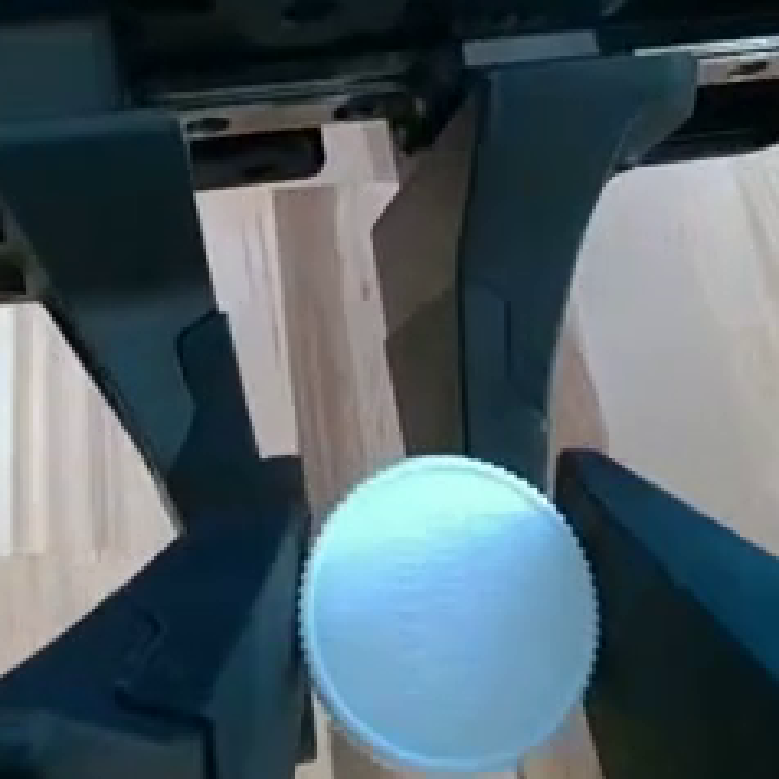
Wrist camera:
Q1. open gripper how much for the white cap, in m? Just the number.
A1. 0.024

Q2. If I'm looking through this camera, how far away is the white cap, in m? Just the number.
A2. 0.087

